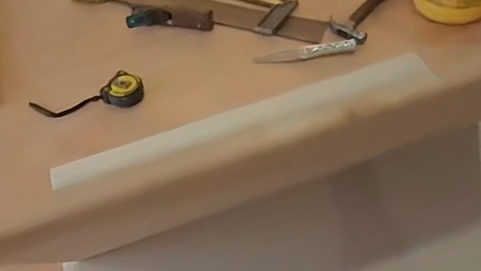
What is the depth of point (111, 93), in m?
0.913
